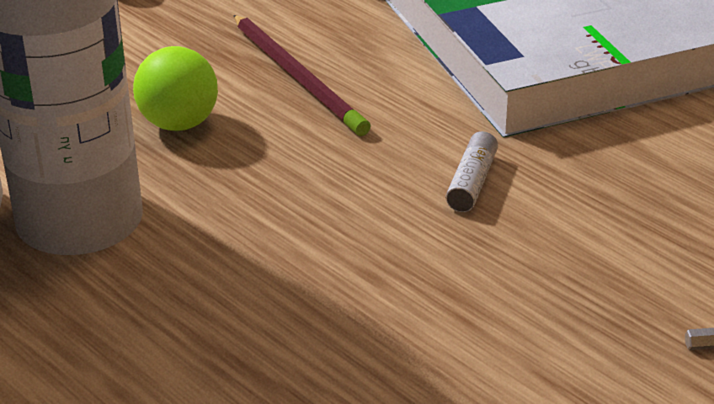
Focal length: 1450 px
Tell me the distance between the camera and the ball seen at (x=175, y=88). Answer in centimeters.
roughly 71.5 cm
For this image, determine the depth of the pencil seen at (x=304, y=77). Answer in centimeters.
roughly 77.1 cm
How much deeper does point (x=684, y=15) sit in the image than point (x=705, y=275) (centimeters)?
roughly 13.3 cm
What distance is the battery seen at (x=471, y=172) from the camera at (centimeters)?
roughly 68.8 cm
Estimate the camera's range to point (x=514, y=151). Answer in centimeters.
roughly 72.6 cm
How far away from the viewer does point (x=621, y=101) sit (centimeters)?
roughly 75.5 cm
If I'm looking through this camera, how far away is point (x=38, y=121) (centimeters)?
roughly 61.9 cm
